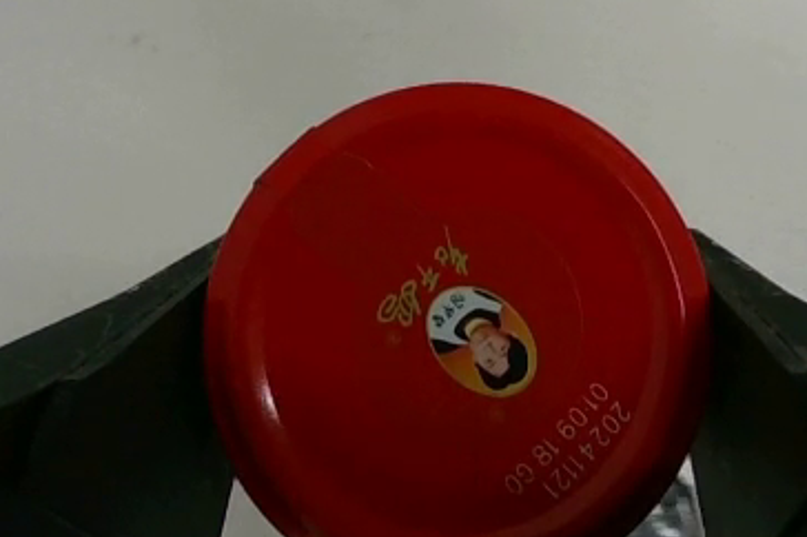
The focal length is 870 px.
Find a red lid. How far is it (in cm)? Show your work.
Pixel: (457, 316)
Endpoints: (207, 342), (706, 342)
Span in the image = 706 − 207 = 499 px
Physical span ≈ 6.3 cm
Distance from the camera = focal length × physical span / span in the image = 870 × 6.3 / 499 = 11.0 cm
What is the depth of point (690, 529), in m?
0.239
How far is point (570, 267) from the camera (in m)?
0.110
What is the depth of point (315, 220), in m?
0.109
